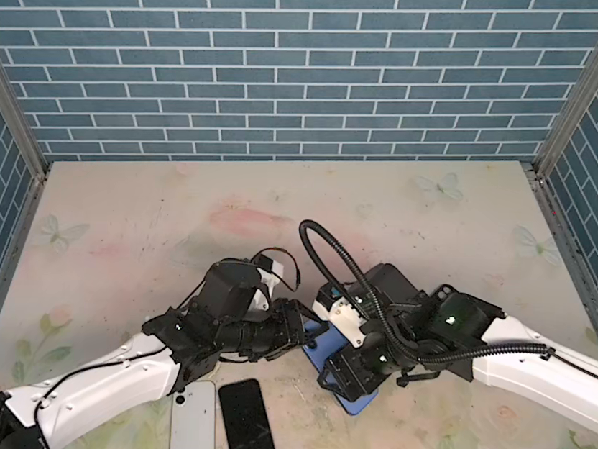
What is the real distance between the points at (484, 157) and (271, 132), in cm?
51.8
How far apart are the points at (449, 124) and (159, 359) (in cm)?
88.2
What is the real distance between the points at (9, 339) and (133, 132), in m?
0.504
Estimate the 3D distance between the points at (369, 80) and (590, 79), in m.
0.448
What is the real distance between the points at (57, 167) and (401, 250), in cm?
80.7
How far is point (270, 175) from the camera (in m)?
1.245
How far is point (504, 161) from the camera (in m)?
1.253
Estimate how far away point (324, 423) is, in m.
0.865
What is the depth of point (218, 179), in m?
1.257
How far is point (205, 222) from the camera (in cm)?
114.0
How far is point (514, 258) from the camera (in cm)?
108.9
